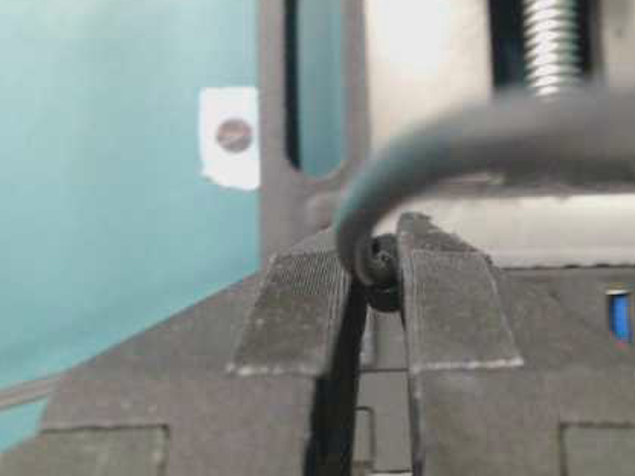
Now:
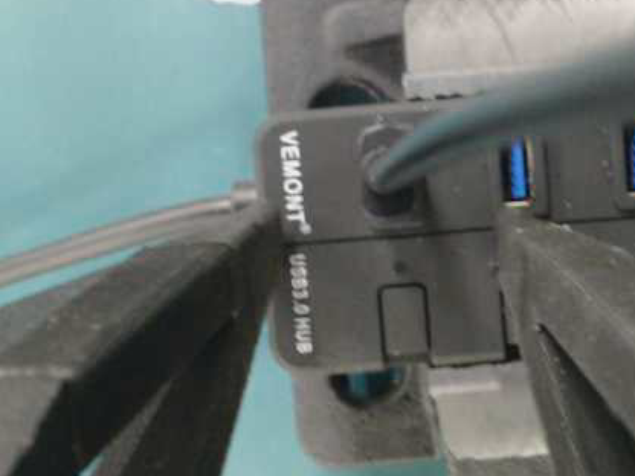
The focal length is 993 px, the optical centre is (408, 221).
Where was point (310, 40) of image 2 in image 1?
[295, 220]
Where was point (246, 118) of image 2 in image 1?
[240, 276]
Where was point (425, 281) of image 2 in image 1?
[372, 406]
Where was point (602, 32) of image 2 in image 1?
[508, 231]
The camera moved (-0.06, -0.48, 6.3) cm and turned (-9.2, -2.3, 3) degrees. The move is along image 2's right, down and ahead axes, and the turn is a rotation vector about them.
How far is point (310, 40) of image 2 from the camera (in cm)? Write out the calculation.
Same point in image 1: (295, 220)
Lens distortion: small
Corrected for the turn = (295, 220) rotated by (9.2, 2.3, -3) degrees = (330, 64)
Parallax in y = 64 - 40 = 24 px
Pixels from centre = 64 - 221 = -157 px
Depth = (focal length * move down - pixels from centre * move ahead) / parallax = (993 * (-0.48) - (-157) * 6.3) / 24 = (-476.64 - (-989.1)) / 24 = 512.46 / 24 = 21.4 cm
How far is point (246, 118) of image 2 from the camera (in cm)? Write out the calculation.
Same point in image 1: (240, 276)
Lens distortion: small
Corrected for the turn = (240, 276) rotated by (9.2, 2.3, -3) degrees = (279, 124)
Parallax in x = 279 - 246 = 33 px
Pixels from centre = 279 - 408 = -129 px
Depth = (focal length * move right - pixels from centre * move ahead) / parallax = (993 * (-0.06) - (-129) * 6.3) / 33 = (-59.58 - (-812.7)) / 33 = 753.12 / 33 = 22.8 cm
